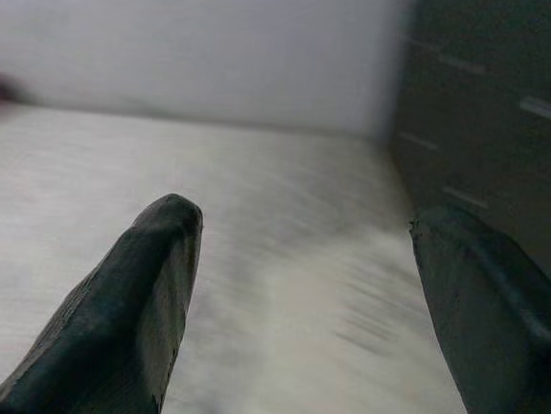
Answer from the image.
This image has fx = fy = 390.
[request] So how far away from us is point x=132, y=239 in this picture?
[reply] 3 in
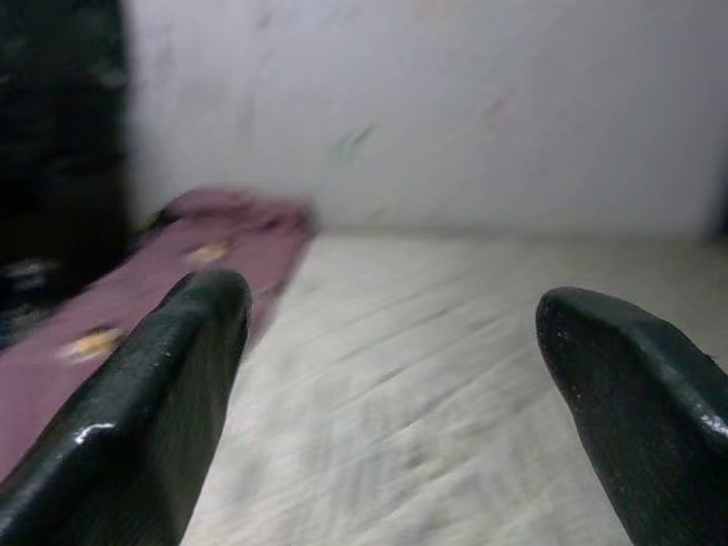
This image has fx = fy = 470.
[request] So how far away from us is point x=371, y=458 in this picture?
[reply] 24 in
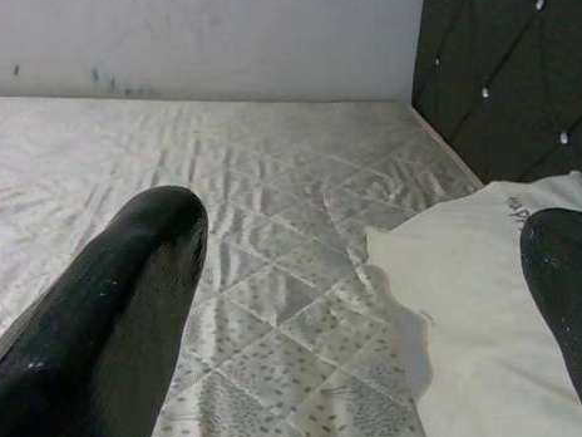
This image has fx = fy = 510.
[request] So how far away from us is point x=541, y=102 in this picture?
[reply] 30 in
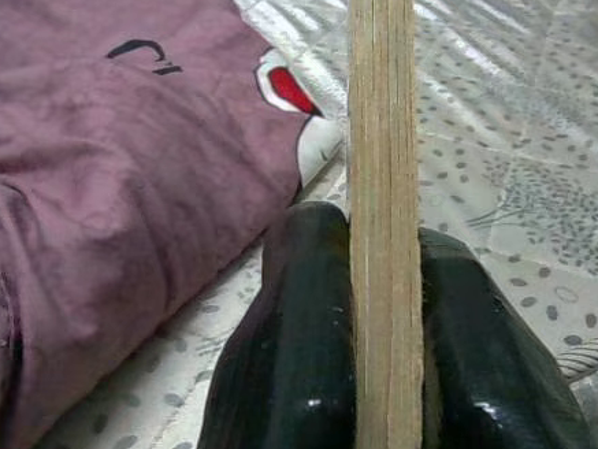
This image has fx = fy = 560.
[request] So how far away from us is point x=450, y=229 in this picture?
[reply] 12 in
